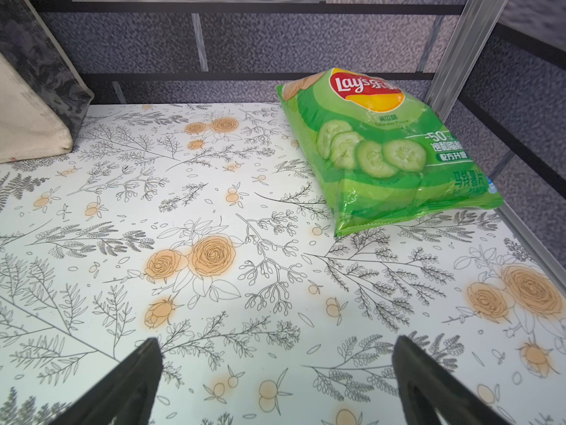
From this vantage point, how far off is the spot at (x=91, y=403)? 0.060 m
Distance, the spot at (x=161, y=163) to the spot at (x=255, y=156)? 0.115 m
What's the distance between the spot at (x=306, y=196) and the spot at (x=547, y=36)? 0.312 m
